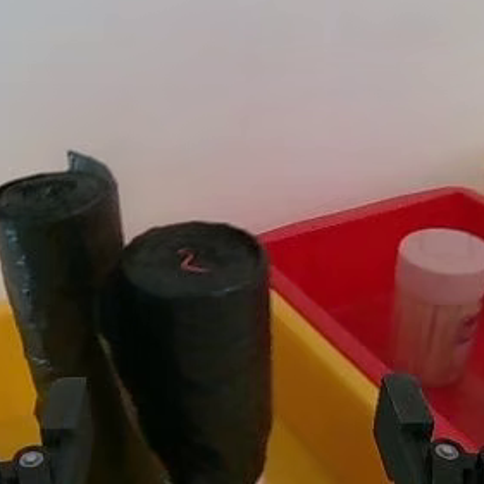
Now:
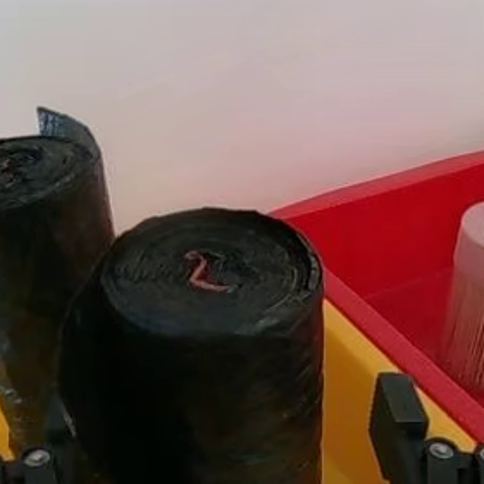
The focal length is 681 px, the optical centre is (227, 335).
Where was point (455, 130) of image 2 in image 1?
[405, 173]
